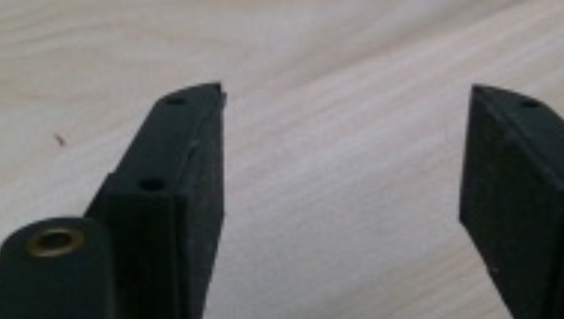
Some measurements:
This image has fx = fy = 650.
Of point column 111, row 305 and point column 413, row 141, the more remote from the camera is point column 413, row 141.
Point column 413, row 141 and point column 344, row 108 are 19 mm apart.
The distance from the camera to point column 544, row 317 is 84 mm.
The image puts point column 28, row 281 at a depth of 67 mm.
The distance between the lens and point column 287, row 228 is 148 mm.
